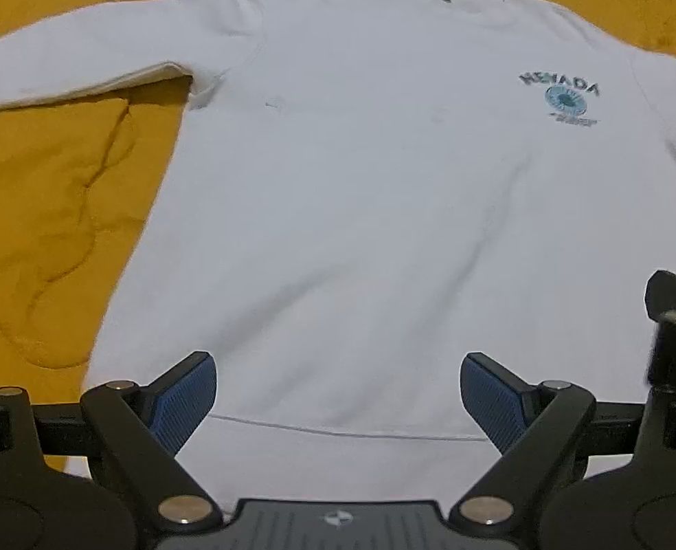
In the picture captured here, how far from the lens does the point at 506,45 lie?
1.669 ft

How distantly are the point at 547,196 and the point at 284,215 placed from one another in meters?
0.208

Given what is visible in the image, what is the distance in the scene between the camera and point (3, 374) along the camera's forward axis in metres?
0.260

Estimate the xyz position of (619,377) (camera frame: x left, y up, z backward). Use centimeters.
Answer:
(-18.1, -6.9, -29.5)

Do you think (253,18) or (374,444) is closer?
(374,444)

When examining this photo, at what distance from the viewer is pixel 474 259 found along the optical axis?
1.121 ft

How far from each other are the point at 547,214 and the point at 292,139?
20.5cm

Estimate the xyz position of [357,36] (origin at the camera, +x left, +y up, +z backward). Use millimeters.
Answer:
(-20, 239, -480)

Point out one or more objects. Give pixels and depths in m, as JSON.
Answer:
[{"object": "white long-sleeved sweatshirt", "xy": [390, 191], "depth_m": 0.370}]

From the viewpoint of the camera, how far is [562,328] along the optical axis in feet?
1.033

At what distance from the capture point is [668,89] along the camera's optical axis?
50.7 centimetres

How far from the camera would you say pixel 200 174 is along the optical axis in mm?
360

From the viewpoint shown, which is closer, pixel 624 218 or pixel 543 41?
pixel 624 218

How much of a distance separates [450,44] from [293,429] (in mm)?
417

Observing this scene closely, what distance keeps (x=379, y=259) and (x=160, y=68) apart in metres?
0.258

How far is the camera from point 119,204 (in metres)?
0.349

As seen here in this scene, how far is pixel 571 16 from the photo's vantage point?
56.4 cm

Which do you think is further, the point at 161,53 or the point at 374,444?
the point at 161,53
